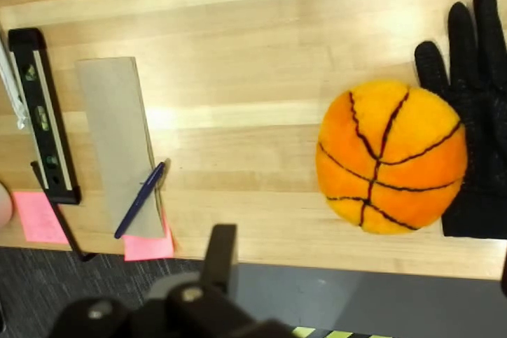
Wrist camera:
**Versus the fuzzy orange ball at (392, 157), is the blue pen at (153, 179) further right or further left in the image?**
left

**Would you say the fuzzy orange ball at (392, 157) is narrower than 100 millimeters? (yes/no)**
no

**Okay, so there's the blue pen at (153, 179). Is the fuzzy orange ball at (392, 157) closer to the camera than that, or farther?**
closer

